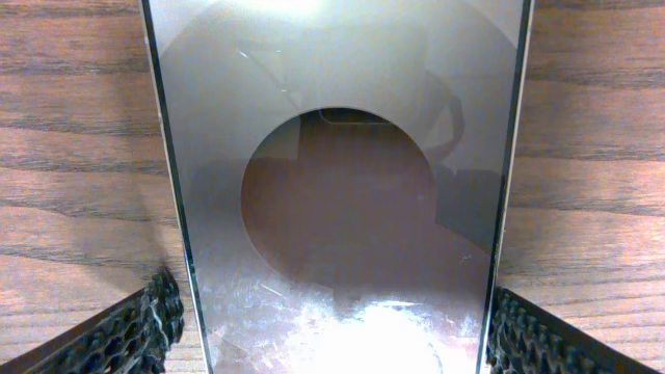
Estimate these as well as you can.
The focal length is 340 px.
from the fingertips, is the phone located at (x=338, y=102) under 10 centimeters away
True or false? -> true
